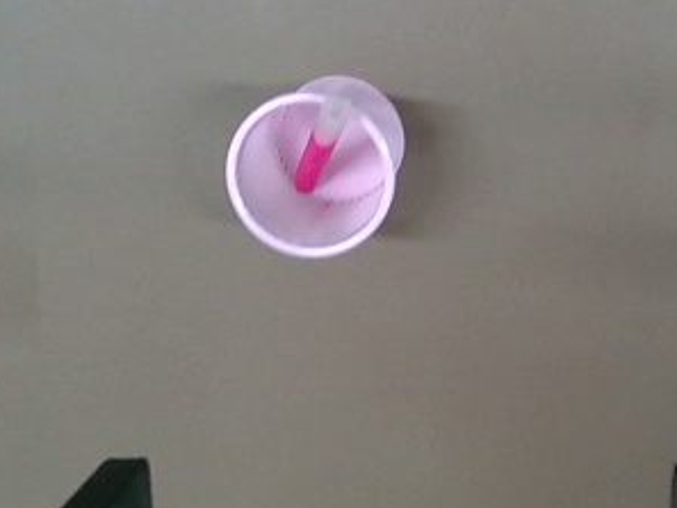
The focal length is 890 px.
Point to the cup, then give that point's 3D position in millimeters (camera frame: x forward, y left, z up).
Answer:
(258,210), at (503, 43, 25)

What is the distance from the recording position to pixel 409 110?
0.55 m

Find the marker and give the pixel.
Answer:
[317, 160]

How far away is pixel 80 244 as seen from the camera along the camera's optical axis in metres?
0.62

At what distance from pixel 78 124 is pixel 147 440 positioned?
22.7 cm

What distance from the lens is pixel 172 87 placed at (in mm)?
572

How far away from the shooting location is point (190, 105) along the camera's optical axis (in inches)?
22.59

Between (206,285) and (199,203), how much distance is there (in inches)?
2.23

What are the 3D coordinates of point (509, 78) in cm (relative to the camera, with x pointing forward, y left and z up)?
(53.6, -10.6, 10.9)

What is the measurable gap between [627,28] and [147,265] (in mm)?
348

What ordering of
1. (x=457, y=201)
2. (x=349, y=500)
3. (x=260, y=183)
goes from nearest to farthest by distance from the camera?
(x=260, y=183) → (x=457, y=201) → (x=349, y=500)

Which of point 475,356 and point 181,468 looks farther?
point 181,468

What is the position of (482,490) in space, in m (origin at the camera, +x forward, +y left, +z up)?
(0.630, -0.103, -0.167)

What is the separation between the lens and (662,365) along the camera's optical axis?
1.906 feet

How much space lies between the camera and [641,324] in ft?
1.88

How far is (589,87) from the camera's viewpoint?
0.53 metres

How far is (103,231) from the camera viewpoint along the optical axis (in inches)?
24.01

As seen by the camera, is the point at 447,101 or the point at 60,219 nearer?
the point at 447,101

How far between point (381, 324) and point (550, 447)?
0.15 meters
